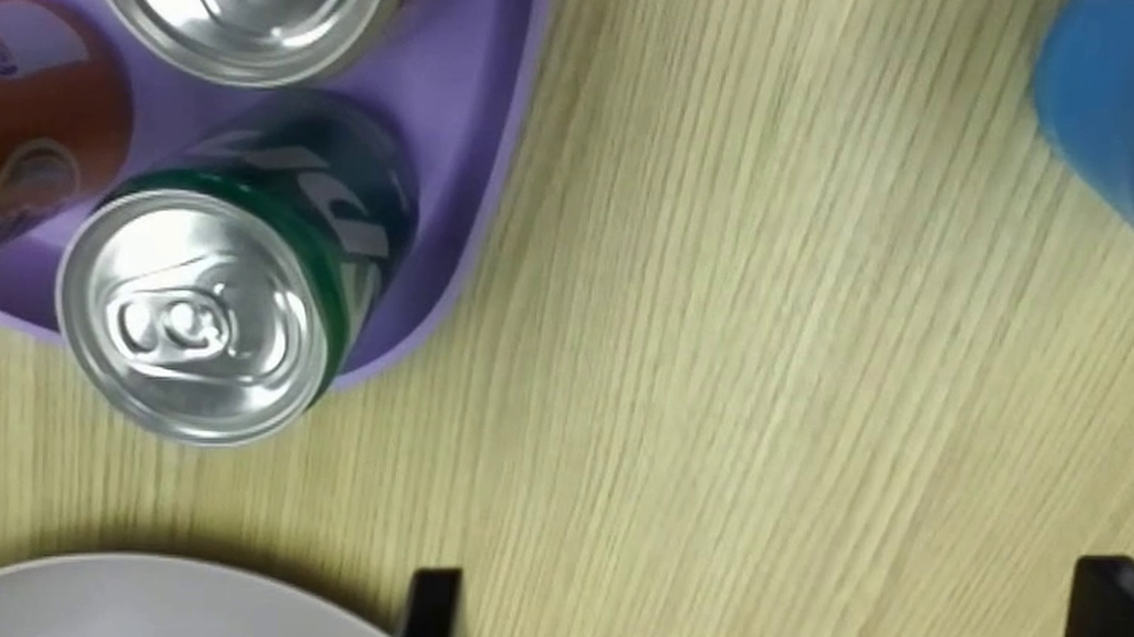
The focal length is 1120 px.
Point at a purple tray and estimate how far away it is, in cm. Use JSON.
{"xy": [448, 75], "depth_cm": 29.7}
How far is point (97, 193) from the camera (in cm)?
30.8
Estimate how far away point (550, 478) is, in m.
0.35
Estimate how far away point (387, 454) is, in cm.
35.2
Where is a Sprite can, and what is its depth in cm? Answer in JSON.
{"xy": [237, 251], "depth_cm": 21.3}
